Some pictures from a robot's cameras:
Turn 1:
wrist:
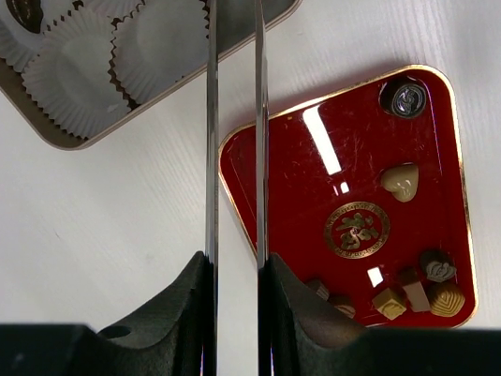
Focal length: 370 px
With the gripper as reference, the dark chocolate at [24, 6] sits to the left.
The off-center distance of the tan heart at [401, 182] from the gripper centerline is 12 cm to the right.
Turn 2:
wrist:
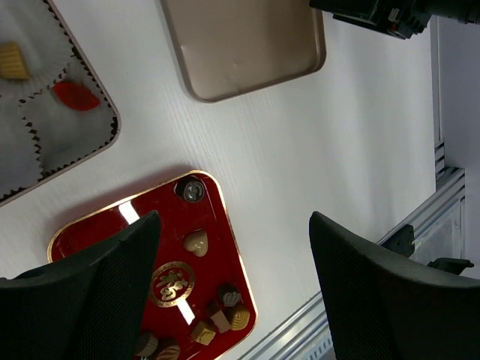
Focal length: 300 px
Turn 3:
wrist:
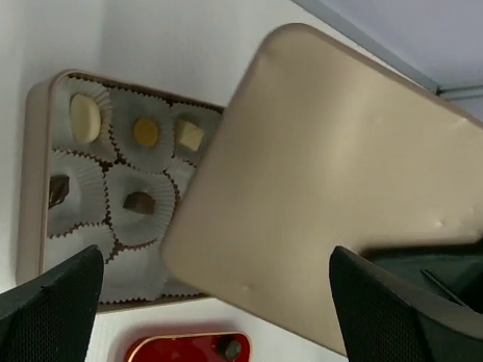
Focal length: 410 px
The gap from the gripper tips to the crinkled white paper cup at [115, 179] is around 23 cm.
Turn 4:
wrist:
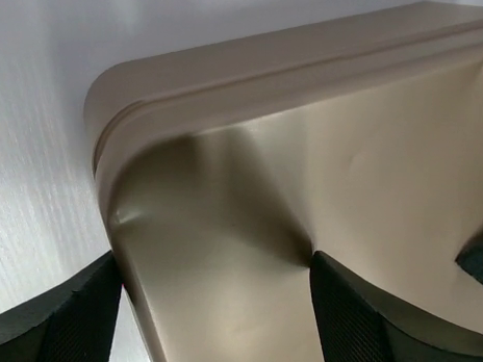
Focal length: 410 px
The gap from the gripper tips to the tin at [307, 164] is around 5 cm.
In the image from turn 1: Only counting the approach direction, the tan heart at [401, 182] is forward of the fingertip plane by 11 cm.
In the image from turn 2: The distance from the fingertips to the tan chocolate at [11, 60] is 19 cm.
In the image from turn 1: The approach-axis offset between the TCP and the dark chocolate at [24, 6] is 17 cm.
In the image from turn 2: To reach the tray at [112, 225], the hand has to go left.
